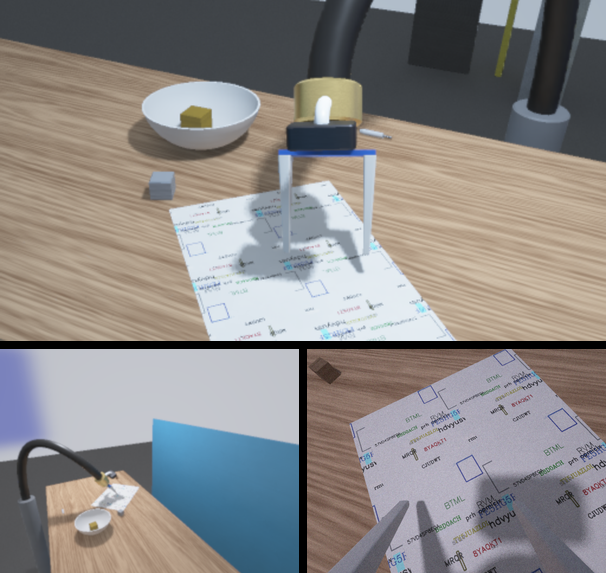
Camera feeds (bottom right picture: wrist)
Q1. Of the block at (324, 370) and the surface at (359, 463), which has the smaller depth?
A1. The surface at (359, 463).

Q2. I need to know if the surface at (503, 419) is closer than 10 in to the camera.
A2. Yes.

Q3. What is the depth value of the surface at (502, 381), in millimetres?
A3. 170 mm.

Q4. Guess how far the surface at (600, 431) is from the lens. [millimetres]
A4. 139 mm.

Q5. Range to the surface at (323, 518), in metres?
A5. 0.141 m.

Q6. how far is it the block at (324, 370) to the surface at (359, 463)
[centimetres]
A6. 13.3 cm.

